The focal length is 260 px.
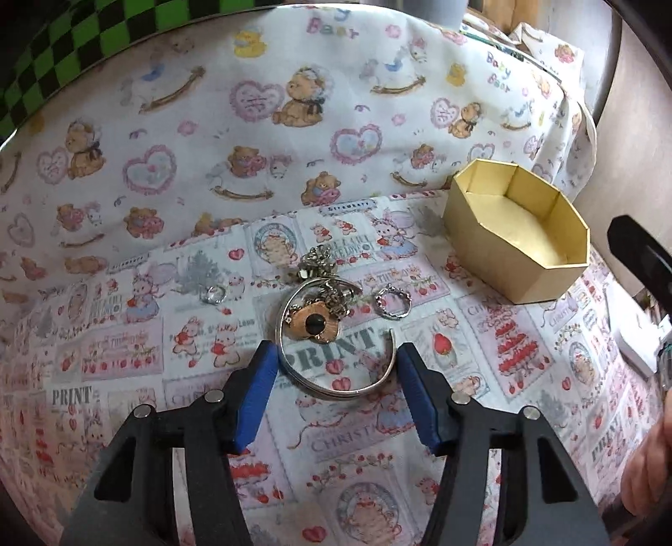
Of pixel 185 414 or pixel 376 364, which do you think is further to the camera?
pixel 376 364

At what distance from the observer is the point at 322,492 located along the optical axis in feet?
0.287

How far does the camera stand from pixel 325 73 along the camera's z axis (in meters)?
0.106

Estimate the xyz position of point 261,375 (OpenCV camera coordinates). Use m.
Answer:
(-0.028, 0.037, 0.093)

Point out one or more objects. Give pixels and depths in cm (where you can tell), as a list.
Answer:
- patterned cloth [525,361]: 12.4 cm
- silver bangle [332,378]
- pendant [313,323]: 13.2 cm

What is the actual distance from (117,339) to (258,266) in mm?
107

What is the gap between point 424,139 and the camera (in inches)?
6.47

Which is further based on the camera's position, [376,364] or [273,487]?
[376,364]

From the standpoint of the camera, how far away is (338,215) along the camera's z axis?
181 millimetres

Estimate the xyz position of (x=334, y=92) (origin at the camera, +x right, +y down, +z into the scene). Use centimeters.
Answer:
(0.0, -10.6, 11.8)

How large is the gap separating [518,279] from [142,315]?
237 millimetres

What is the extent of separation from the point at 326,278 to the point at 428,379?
0.086 metres

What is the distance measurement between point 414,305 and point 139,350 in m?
0.165

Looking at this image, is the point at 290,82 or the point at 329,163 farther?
the point at 329,163

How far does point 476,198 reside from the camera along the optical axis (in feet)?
0.659

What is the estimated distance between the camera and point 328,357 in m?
0.126

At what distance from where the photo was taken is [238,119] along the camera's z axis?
11.4cm

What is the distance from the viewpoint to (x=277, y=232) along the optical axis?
0.171 meters
